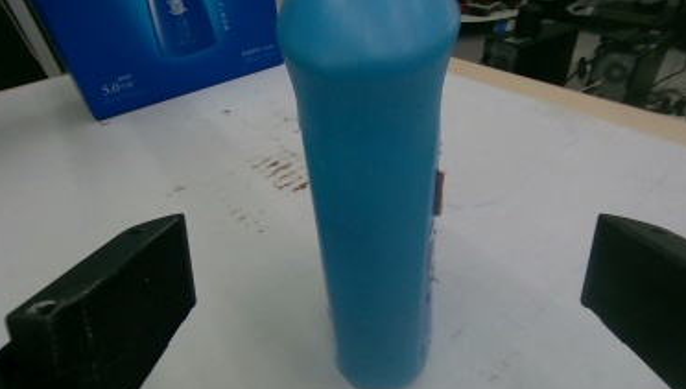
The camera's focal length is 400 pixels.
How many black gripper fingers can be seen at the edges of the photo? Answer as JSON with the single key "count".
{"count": 2}
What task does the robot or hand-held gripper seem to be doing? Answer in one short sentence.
It seems to be lining up its open gripper to grasp the blue object standing in front of it.
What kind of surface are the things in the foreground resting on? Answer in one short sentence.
They are on a white tabletop with some dark scuff marks.
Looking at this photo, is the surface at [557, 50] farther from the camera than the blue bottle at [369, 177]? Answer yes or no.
yes
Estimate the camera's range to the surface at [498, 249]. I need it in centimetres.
24.6cm
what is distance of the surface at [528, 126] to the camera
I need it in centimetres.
36.5cm
